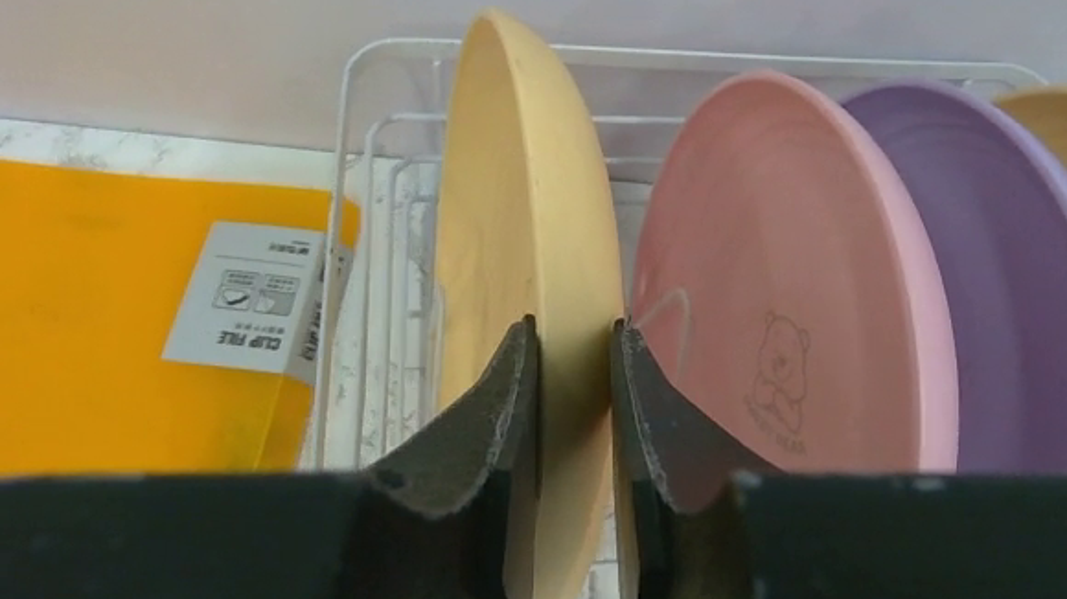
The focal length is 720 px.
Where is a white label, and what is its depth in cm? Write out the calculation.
Pixel: (251, 309)
Edge pixels: (238, 368), (263, 227)
Span in the image = sqrt((263 - 238)^2 + (368 - 227)^2) = 143 px
Real span ≈ 6.8 cm
Depth = focal length * real span / span in the image = 720 * 6.8 / 143 = 34.2 cm
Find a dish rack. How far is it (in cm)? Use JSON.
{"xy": [639, 92], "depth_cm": 33.8}
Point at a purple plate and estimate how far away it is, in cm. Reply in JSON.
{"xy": [1053, 359], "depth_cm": 17.4}
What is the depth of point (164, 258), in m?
0.335
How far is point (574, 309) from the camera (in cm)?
13.4
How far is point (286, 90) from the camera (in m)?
0.345
